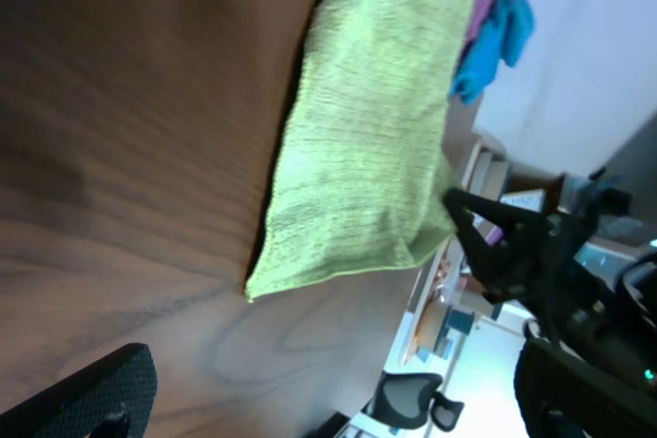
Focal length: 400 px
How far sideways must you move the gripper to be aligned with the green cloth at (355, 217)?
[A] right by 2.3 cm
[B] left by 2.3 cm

A

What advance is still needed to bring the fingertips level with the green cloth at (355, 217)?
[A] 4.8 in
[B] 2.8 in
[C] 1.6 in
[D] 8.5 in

D

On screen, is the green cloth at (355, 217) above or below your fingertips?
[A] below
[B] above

B

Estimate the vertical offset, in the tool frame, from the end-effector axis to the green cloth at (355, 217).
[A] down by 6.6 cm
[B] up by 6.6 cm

A

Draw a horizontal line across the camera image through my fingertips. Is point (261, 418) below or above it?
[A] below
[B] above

A

